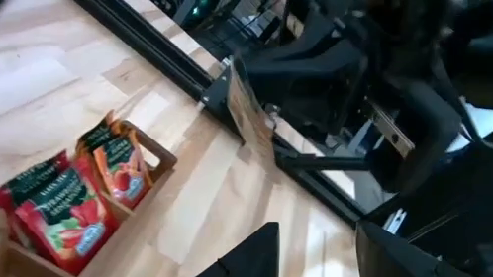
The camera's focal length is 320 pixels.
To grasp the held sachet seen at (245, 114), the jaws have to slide left.
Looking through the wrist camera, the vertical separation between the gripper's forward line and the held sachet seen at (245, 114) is 3 cm up.
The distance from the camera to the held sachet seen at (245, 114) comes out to 20 cm.
